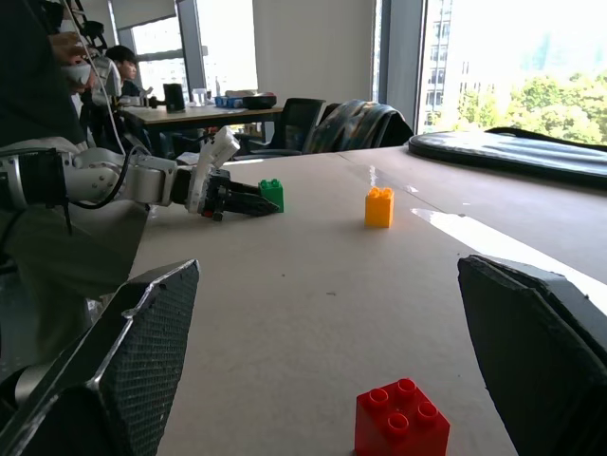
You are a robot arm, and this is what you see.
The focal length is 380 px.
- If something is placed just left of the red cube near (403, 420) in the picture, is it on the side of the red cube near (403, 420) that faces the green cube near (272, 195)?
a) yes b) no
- a
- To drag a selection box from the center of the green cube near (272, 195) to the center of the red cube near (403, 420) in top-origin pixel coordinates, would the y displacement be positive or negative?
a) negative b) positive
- b
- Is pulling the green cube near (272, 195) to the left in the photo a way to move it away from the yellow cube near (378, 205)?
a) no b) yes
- b
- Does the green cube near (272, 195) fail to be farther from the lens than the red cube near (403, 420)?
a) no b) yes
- a
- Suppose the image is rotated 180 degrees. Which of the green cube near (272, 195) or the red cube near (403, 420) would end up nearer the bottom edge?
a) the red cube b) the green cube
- b
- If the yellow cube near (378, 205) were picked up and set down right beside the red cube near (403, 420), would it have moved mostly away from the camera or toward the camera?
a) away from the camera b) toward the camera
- b
